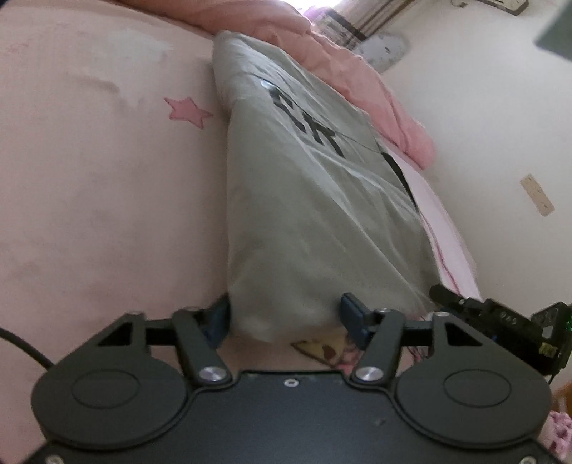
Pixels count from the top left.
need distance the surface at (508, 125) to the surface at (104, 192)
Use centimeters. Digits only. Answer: 195.6
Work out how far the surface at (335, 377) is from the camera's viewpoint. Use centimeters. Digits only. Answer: 6.0
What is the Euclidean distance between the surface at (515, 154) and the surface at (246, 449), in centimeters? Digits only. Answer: 183.5
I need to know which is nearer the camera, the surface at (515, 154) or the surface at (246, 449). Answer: surface at (246, 449)
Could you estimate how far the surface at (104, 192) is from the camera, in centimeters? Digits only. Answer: 12.1
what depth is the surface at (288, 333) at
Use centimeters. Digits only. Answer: 11.6
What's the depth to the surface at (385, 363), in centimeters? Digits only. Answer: 6.4
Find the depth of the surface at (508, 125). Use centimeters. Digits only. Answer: 121.2
